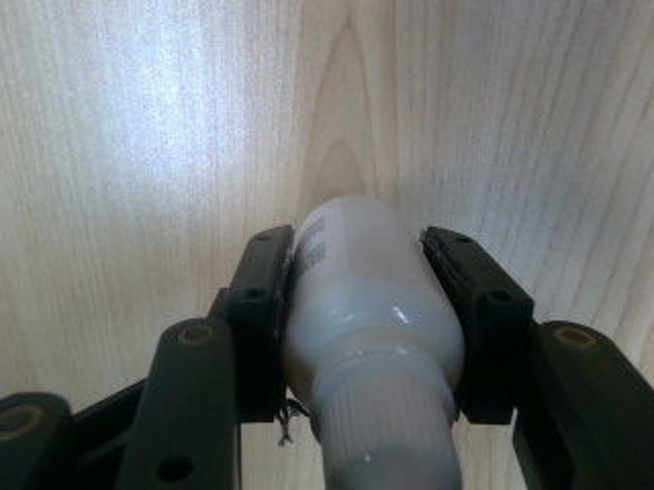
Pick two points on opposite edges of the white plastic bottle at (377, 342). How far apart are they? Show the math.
Real size: about 3.0 cm
Opposite edges: (285, 341), (462, 344)
Size in pixels = sqrt((462 - 285)^2 + (344 - 341)^2) = 177 px
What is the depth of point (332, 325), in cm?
7.2
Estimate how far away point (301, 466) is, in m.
0.18
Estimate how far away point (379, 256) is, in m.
0.08
